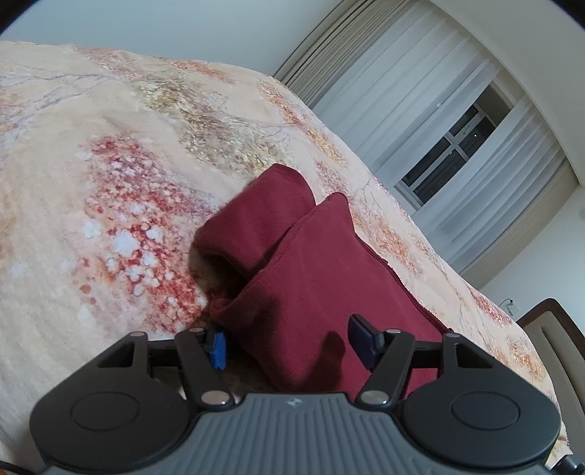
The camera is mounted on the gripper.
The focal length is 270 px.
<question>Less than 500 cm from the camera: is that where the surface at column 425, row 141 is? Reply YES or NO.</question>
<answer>YES</answer>
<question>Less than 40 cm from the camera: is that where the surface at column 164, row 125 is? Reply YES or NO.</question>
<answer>YES</answer>
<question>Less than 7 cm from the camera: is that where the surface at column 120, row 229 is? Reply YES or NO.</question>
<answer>NO</answer>
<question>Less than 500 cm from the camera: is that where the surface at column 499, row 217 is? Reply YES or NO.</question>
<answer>YES</answer>
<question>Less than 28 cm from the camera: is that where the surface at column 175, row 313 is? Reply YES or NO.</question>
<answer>YES</answer>
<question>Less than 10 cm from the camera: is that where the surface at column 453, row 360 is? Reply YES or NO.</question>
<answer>YES</answer>
